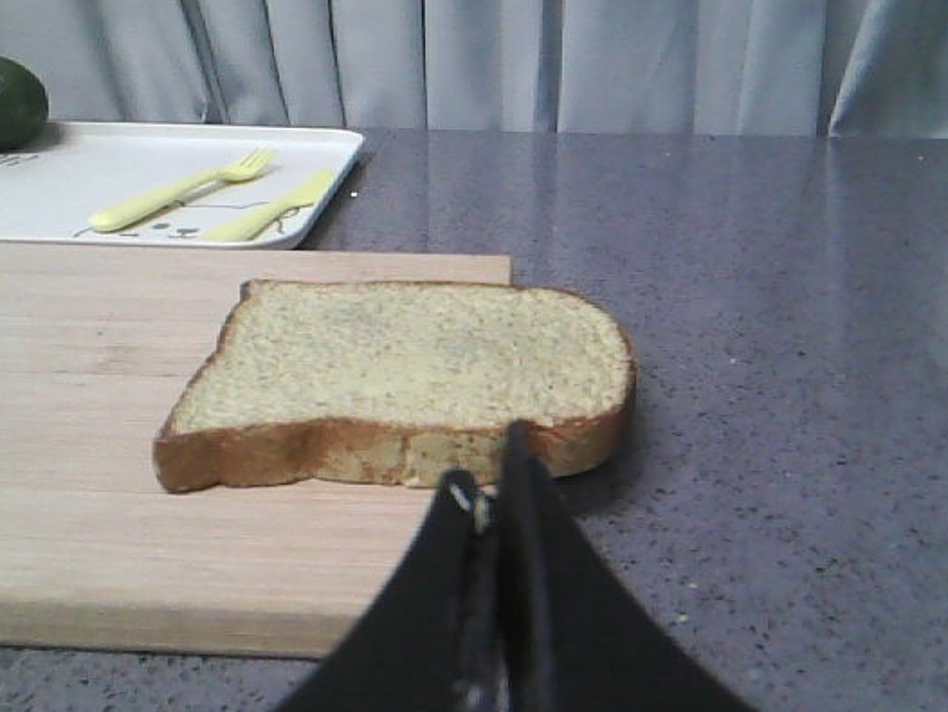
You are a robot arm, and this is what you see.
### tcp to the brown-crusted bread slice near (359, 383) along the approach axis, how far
approximately 15.3 cm

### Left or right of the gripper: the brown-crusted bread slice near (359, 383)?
left

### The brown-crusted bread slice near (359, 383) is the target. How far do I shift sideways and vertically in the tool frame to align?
left 4.2 cm, down 5.4 cm

